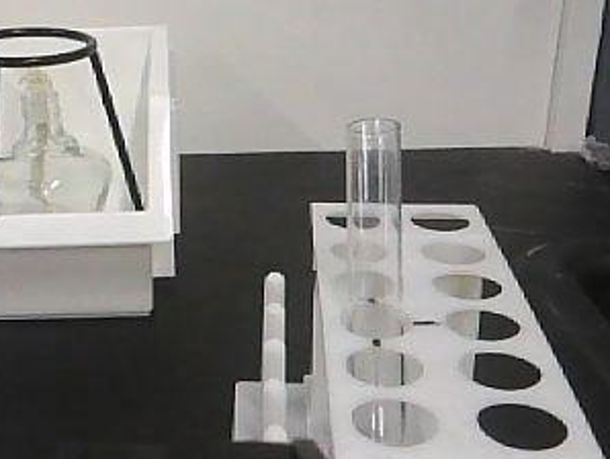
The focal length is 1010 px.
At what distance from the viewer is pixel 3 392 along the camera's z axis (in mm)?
461

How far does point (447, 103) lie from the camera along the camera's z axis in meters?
0.798

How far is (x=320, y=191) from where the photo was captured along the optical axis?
2.358ft

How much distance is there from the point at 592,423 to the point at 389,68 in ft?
1.266

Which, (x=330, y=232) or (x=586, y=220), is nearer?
(x=330, y=232)

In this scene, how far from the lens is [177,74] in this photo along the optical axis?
2.506 ft

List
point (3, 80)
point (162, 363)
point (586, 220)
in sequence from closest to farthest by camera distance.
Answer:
point (162, 363) < point (3, 80) < point (586, 220)

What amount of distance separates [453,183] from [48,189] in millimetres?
299

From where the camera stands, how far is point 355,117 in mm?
792

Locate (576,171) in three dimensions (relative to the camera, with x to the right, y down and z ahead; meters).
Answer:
(0.195, -0.042, 0.765)

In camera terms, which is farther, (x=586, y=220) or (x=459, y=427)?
(x=586, y=220)

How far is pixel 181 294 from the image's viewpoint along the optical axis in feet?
1.837

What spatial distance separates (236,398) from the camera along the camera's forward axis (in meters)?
0.454

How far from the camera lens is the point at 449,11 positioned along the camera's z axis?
30.31 inches

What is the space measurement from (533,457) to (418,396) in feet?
0.124

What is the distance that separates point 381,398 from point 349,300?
0.062m

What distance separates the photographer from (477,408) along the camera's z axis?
0.291 metres

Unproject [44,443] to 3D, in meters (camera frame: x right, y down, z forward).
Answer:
(-0.112, 0.093, 0.425)

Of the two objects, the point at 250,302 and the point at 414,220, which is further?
the point at 250,302

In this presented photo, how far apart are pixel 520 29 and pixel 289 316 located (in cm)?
35.4

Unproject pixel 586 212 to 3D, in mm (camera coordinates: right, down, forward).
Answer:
(183, -11, 691)

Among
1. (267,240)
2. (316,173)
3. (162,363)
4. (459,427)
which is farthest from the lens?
(316,173)

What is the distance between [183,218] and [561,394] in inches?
15.83
